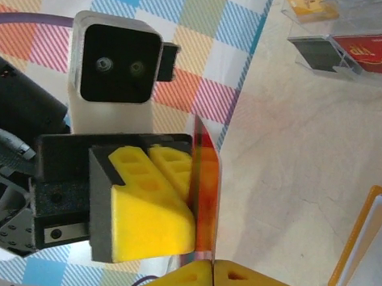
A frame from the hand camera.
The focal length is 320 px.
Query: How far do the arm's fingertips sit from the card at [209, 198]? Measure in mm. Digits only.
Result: 24
